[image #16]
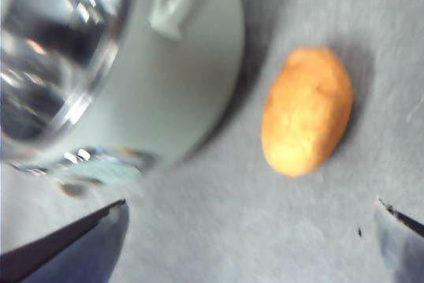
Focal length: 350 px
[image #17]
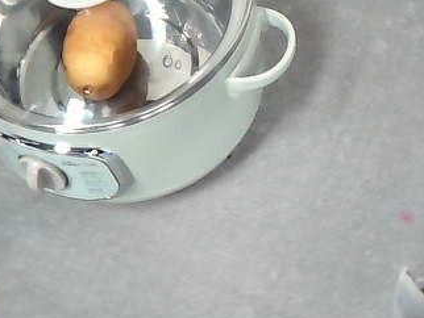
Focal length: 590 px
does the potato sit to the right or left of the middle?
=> left
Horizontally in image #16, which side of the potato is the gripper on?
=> left
